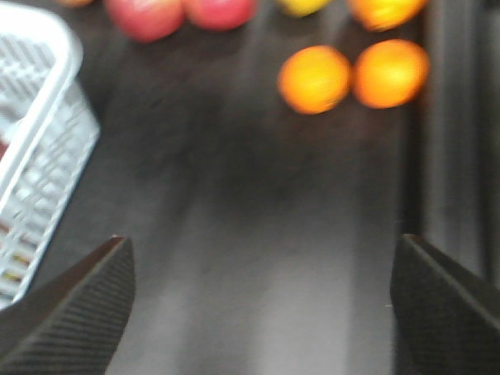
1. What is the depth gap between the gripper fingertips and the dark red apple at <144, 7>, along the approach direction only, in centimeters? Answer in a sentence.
The approach-axis offset between the TCP and the dark red apple at <144, 7> is 41.7 centimeters.
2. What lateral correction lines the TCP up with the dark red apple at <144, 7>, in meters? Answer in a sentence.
The side-to-side move that centers the gripper on the dark red apple at <144, 7> is 0.137 meters left.
